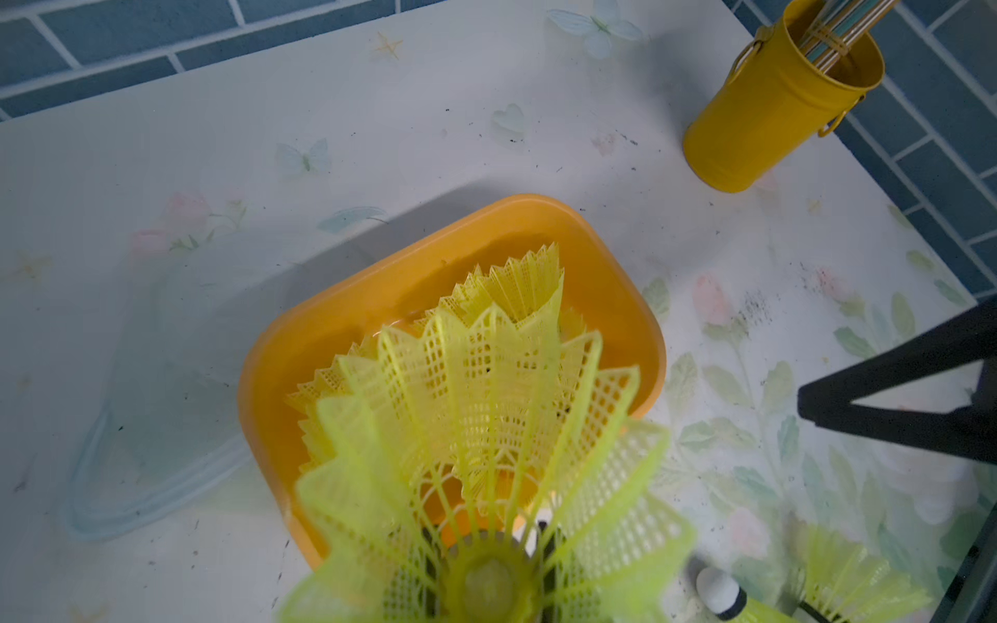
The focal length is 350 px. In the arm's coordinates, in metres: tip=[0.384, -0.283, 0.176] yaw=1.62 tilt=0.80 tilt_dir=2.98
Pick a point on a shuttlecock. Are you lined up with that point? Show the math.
Shuttlecock: pixel (725, 598)
Spot straight below the gripper: (487, 531)
Gap right in the picture ≈ 0.196 m
Gap up in the picture ≈ -0.071 m
Picture right, in the arm's axes = (cos(yaw), sin(yaw)) = (cos(1.62), sin(1.62)) = (-0.049, 0.999)
Picture up, in the arm's axes = (-sin(yaw), cos(yaw)) = (-0.999, -0.049)
Move = gap right * picture right + gap up * picture up = 0.196 * (-0.049, 0.999) + (-0.071) * (-0.999, -0.049) = (0.061, 0.199) m
Target = tip + move = (0.384, -0.283) + (0.061, 0.199) = (0.445, -0.084) m
Length of the move = sqrt(0.061^2 + 0.199^2) = 0.208 m
Lined up (within 0.02 m)? 0.208 >= 0.02, so no
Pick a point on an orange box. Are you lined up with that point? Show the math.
Orange box: pixel (389, 293)
Spot straight below the gripper: (487, 531)
Gap right in the picture ≈ -0.041 m
Gap up in the picture ≈ 0.117 m
Picture right, in the arm's axes = (cos(yaw), sin(yaw)) = (cos(1.62), sin(1.62)) = (-0.049, 0.999)
Picture up, in the arm's axes = (-sin(yaw), cos(yaw)) = (-0.999, -0.049)
Move = gap right * picture right + gap up * picture up = -0.041 * (-0.049, 0.999) + 0.117 * (-0.999, -0.049) = (-0.115, -0.047) m
Target = tip + move = (0.384, -0.283) + (-0.115, -0.047) = (0.269, -0.330) m
Length of the move = sqrt((-0.115)^2 + (-0.047)^2) = 0.124 m
Lined up (within 0.02 m)? 0.124 >= 0.02, so no
